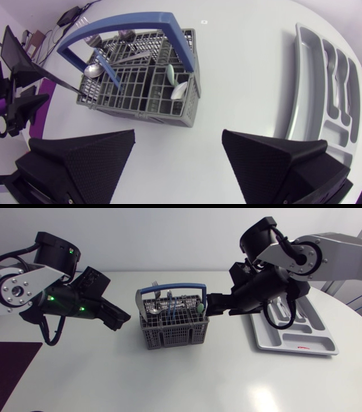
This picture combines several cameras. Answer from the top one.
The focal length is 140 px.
what depth is the point at column 241, row 35 at Maybe 12.7 inches.
Tell me the distance from the camera to the point at column 143, row 34. Roughly 8.8 inches.
How much distance lies between the point at column 151, row 66 and the point at column 143, row 34, point to point? It's about 2.9 inches.
For this image, determine the depth of the point at column 159, row 111. Around 7.1 inches.
Does the gap between the lens and the point at column 231, row 141 exceed 2 inches? yes
